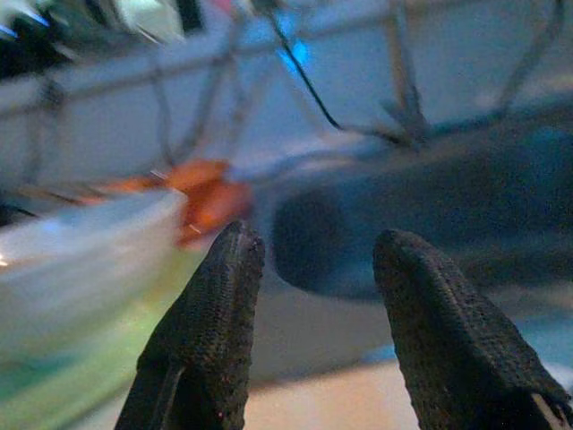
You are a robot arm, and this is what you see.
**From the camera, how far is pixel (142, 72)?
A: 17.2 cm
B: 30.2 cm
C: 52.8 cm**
C: 52.8 cm

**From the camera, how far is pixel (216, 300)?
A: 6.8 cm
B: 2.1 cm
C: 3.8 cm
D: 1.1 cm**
A: 6.8 cm

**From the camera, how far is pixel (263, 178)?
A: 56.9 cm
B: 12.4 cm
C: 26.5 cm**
A: 56.9 cm

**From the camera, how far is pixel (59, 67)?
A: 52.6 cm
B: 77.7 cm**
A: 52.6 cm

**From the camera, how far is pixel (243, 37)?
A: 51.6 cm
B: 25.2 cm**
A: 51.6 cm

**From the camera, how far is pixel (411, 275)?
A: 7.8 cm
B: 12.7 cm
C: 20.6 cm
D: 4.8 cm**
A: 7.8 cm

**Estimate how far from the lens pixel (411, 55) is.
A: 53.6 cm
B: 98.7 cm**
A: 53.6 cm

